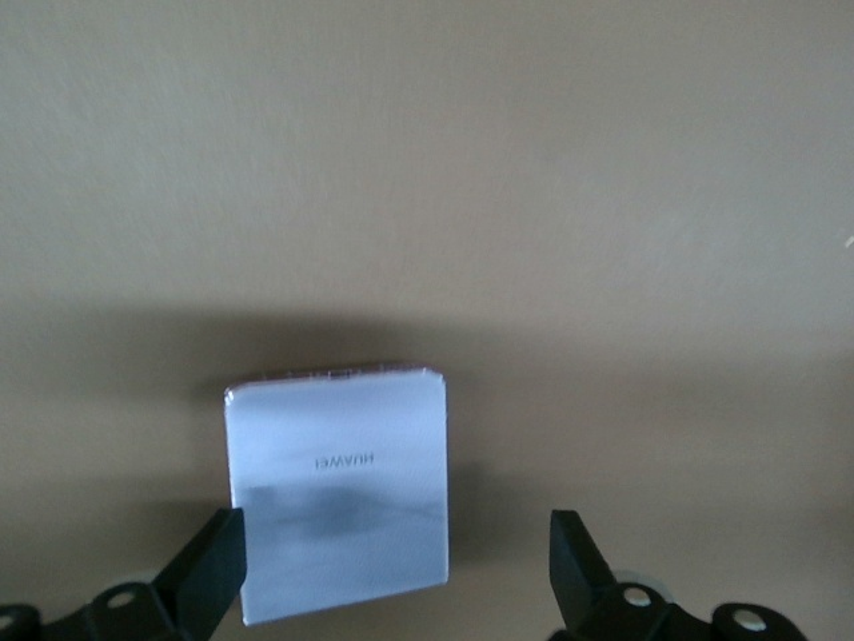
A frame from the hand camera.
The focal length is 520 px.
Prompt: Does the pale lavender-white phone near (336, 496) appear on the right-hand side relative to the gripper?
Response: no

